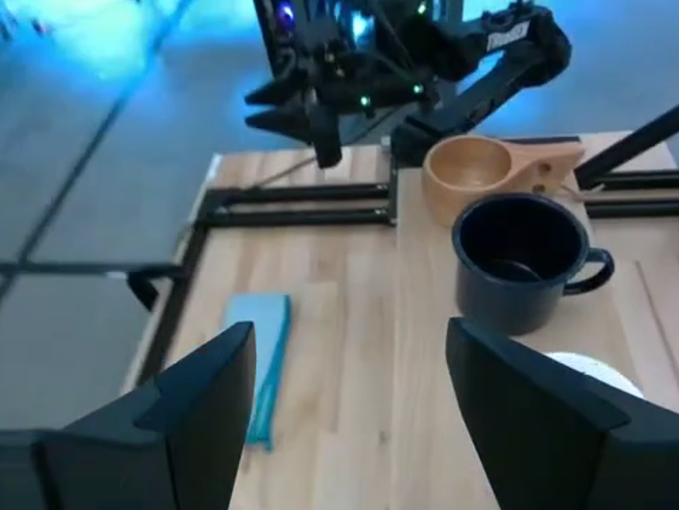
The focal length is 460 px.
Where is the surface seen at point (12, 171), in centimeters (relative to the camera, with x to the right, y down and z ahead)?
(-179.2, -45.7, 238.3)

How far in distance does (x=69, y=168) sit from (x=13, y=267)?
64.8 centimetres

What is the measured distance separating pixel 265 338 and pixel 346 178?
1.020 ft

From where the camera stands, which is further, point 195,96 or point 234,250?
point 195,96

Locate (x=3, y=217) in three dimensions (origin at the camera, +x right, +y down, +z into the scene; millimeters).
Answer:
(-1663, -188, 2151)

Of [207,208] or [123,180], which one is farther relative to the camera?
[123,180]

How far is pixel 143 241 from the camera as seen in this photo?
1.93m

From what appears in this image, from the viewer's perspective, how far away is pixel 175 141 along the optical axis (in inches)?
92.35

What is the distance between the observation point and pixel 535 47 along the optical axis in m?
0.63

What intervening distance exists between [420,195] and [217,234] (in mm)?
363

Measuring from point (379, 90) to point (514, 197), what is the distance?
0.631ft

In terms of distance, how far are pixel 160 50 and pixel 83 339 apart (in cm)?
219.0

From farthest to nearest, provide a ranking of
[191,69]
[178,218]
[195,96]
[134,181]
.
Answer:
[191,69], [195,96], [134,181], [178,218]

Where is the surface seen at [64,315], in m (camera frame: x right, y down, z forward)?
(-1.083, 0.238, 1.730)

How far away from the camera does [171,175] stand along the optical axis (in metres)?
2.17

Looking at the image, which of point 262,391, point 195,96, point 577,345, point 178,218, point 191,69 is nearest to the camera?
point 577,345

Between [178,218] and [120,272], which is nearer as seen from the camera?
[120,272]

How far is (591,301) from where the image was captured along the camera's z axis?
1.422ft

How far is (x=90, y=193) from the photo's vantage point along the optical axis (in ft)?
7.15

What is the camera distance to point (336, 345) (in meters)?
0.60

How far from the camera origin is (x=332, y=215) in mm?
729

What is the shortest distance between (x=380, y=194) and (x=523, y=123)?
1574mm

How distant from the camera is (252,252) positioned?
719 mm
